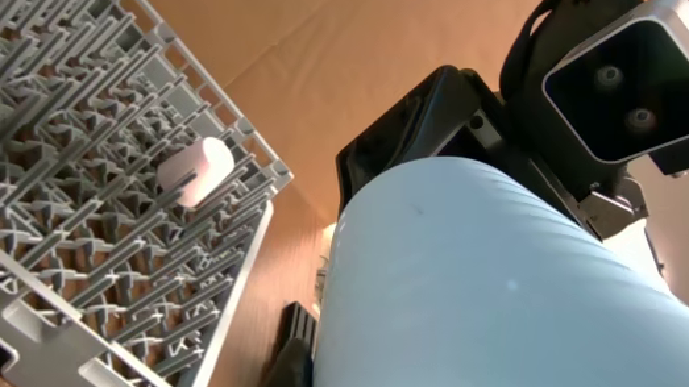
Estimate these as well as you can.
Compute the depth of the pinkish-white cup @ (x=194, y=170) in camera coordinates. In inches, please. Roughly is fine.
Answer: Roughly 22 in from the viewpoint.
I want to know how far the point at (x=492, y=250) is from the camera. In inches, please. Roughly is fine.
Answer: Roughly 3 in.
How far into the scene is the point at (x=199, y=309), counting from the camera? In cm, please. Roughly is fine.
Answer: It's 52 cm away.
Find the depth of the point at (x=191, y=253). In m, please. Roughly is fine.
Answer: 0.48 m, roughly.
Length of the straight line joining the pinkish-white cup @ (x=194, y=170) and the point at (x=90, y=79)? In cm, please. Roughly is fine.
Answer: They're about 16 cm apart.
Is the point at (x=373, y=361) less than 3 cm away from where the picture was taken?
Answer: no
